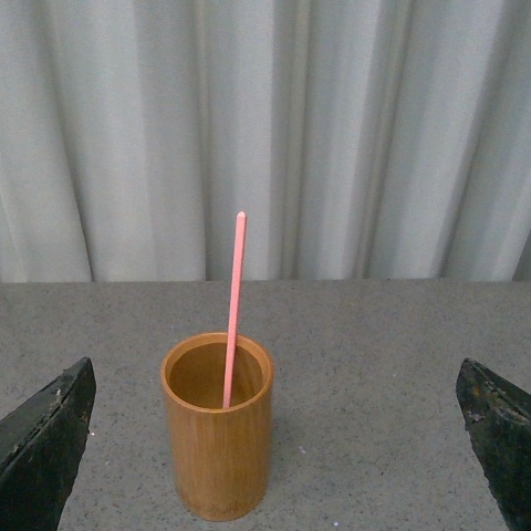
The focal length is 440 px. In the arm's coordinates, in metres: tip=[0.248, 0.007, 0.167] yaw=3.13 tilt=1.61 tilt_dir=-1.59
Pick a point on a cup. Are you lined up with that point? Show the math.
Cup: at (220, 447)
Where the gripper would land if lowered straight down: below the picture
Offset right in the picture ≈ -0.021 m
Offset up in the picture ≈ 0.131 m
Picture right, in the arm's axes = (cos(yaw), sin(yaw)) = (cos(3.13), sin(3.13)) = (-1.000, 0.012)
Picture up, in the arm's axes = (-sin(yaw), cos(yaw)) = (-0.012, -1.000)
Move = offset right × picture right + offset up × picture up = -0.021 × (-1.000, 0.012) + 0.131 × (-0.012, -1.000) = (0.019, -0.131) m
Target = tip + move = (0.248, 0.007) + (0.019, -0.131) = (0.267, -0.124) m
Distance to move = √(0.019² + (-0.131)²) = 0.132 m
Lined up (within 0.02 m)? 0.132 ≥ 0.02, so no
